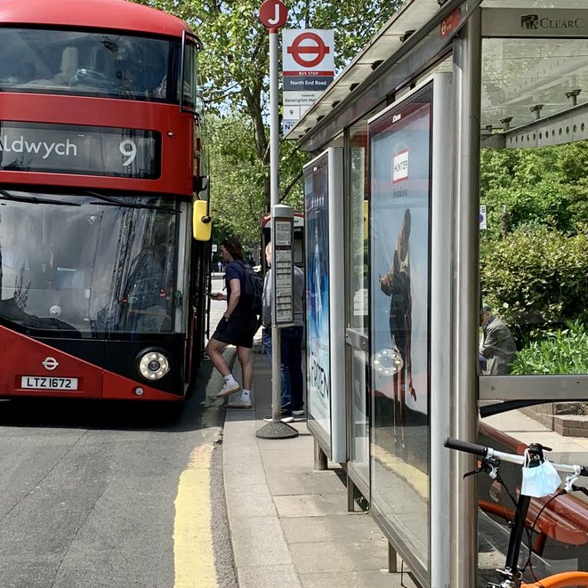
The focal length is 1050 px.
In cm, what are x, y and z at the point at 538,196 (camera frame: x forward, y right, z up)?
(651, 151, 60)

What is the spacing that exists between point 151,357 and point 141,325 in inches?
13.4

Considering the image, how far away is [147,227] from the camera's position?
34.6ft

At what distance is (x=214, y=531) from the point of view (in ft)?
22.1

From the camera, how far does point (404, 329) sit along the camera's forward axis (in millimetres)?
4550

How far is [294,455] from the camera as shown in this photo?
8.78 meters

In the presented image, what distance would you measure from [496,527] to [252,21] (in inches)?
744

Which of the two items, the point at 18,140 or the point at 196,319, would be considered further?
the point at 196,319

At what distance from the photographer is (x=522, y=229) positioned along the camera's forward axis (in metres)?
6.89

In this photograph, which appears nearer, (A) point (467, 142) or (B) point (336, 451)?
(A) point (467, 142)

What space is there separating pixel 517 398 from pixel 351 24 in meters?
21.1

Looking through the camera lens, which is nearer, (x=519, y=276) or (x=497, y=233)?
(x=497, y=233)

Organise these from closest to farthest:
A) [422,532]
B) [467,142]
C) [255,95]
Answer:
1. [467,142]
2. [422,532]
3. [255,95]

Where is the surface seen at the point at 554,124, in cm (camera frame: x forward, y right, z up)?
(663, 163, 106)

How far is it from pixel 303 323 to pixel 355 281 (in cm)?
452

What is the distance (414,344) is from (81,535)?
3140 millimetres

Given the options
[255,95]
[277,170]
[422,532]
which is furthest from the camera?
[255,95]

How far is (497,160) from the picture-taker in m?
6.77

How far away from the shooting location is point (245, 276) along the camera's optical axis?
1190 cm

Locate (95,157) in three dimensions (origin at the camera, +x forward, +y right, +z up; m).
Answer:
(10.35, -1.96, 1.35)

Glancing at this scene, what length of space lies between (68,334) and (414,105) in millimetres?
6919

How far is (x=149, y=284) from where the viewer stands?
10.6 m

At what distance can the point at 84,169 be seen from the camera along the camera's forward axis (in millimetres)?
10333
